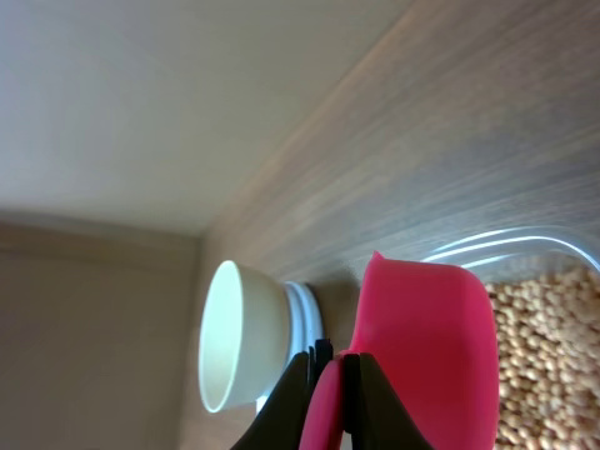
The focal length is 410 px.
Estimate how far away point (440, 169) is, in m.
0.336
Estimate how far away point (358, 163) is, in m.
0.457
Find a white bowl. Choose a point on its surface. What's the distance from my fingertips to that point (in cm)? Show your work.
Where the fingertips would meet: pixel (334, 373), depth ~ 9.5 cm
White bowl: pixel (244, 339), depth ~ 39.2 cm
Forward = object depth - fingertip depth = 39.2 - 9.5 = 29.7 cm
Right of the fingertips ~ -8.8 cm
Down from the fingertips ~ 7.7 cm
Straight-line distance = sqrt(forward**2 + right**2 + down**2) = sqrt(29.7**2 + (-8.8)**2 + 7.7**2) = 31.9 cm
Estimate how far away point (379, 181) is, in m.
0.415
